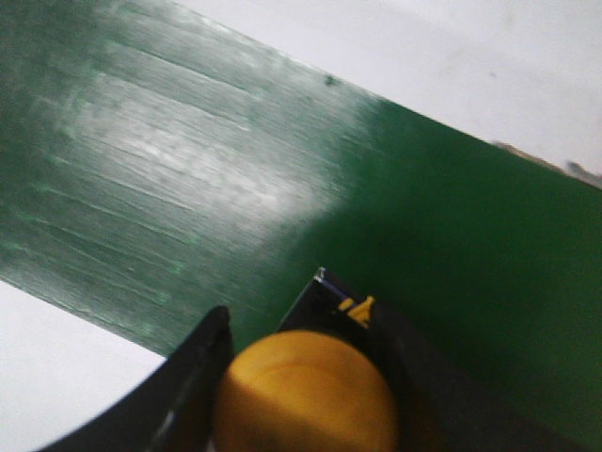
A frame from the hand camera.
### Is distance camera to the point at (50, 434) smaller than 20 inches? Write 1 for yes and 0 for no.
1

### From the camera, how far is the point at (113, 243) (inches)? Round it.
8

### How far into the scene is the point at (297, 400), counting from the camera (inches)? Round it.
4

